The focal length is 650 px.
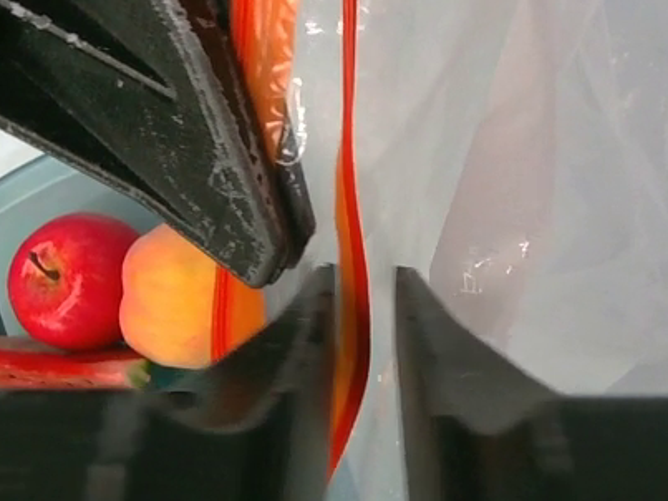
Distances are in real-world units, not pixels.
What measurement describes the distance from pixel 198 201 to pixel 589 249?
10.01 inches

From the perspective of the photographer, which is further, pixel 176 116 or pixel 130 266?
pixel 130 266

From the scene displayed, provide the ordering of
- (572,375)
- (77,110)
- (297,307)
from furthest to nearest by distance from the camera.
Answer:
(572,375) > (77,110) > (297,307)

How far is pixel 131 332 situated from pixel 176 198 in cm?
23.6

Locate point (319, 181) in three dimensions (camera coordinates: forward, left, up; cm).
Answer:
(13.6, 0.3, 1.4)

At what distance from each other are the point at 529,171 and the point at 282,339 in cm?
26.8

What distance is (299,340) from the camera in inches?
4.16

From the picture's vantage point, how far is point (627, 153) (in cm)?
33.1

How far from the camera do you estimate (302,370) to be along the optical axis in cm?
9.6

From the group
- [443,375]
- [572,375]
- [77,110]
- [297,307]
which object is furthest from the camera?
[572,375]

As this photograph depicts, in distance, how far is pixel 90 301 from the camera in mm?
370

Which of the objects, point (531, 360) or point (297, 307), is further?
point (531, 360)

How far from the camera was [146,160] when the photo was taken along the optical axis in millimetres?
137

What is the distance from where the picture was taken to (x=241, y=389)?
8.6cm

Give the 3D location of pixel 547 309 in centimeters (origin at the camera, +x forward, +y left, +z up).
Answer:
(34.0, -11.0, -3.0)

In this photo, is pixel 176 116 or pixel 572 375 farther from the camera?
pixel 572 375

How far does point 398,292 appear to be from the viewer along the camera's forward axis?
0.131 m

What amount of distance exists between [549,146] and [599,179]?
3.0cm

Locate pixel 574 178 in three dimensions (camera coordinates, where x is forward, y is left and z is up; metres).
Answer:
(0.338, -0.125, 0.037)

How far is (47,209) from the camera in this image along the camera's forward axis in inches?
15.45

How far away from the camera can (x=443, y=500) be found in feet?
0.204

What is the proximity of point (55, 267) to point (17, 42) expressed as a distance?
0.257m

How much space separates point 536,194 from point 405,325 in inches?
9.82
